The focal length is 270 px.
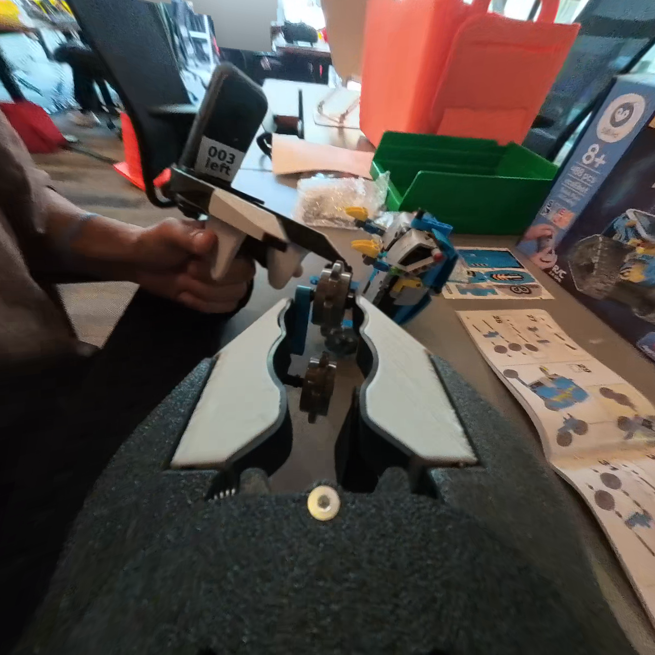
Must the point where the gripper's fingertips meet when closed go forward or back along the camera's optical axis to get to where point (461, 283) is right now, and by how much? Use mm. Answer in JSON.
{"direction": "forward", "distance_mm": 247}

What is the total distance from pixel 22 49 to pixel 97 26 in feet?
12.737

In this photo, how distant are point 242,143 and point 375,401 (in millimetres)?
267

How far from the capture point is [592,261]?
0.370 metres

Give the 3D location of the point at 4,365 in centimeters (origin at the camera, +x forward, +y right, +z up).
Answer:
(20.2, -23.7, -2.8)

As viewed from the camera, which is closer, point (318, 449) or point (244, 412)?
point (244, 412)

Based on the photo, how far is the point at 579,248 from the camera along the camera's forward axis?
0.382 m

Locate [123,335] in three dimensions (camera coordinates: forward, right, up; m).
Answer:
(0.259, -0.192, -0.008)

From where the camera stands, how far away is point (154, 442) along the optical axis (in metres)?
0.066

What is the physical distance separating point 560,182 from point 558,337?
0.757 ft

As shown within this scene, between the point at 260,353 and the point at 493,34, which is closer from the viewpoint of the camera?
the point at 260,353

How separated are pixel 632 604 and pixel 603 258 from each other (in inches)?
14.21

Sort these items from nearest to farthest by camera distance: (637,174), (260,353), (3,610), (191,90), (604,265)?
(260,353), (3,610), (637,174), (604,265), (191,90)

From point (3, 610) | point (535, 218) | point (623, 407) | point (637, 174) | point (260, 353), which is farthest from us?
point (535, 218)

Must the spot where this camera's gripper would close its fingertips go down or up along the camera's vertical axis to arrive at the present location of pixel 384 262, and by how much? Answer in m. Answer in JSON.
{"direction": "up", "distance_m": 0.040}

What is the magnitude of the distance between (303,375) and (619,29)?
1378mm

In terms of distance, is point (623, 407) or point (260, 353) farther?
point (623, 407)

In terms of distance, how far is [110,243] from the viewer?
0.872ft

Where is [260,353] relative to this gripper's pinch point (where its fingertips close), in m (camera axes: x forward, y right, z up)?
(-0.058, -0.022, -0.024)

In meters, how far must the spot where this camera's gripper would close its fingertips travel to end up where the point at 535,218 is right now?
0.465

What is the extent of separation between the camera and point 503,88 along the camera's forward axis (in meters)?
0.519

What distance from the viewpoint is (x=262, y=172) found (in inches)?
23.68

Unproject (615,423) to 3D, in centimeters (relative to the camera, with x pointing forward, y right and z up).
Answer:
(25.0, 26.2, -8.7)

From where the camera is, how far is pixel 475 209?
45.9 centimetres

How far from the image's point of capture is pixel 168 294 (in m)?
0.265

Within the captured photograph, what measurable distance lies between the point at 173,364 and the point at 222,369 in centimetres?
18.9

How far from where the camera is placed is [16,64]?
280.3cm
